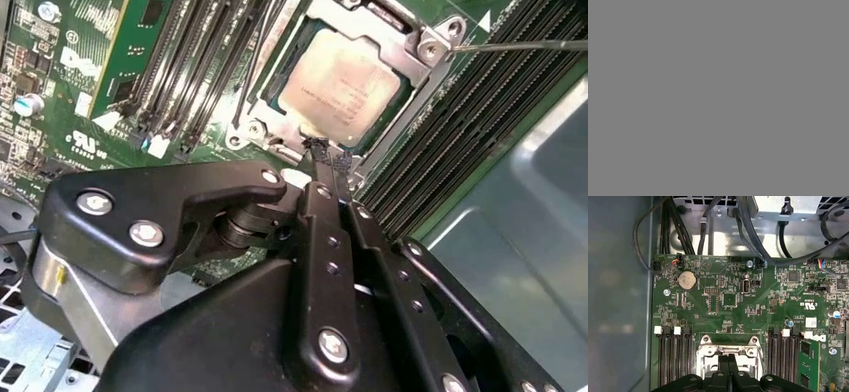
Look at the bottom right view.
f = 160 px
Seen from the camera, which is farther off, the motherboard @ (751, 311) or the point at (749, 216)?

the motherboard @ (751, 311)

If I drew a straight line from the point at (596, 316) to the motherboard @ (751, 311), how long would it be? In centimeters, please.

14.4 centimetres

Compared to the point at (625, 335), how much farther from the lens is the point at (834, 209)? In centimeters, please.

4.4 centimetres

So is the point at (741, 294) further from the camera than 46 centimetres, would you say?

nope

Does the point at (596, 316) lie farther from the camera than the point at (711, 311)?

nope

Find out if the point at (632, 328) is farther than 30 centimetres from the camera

nope

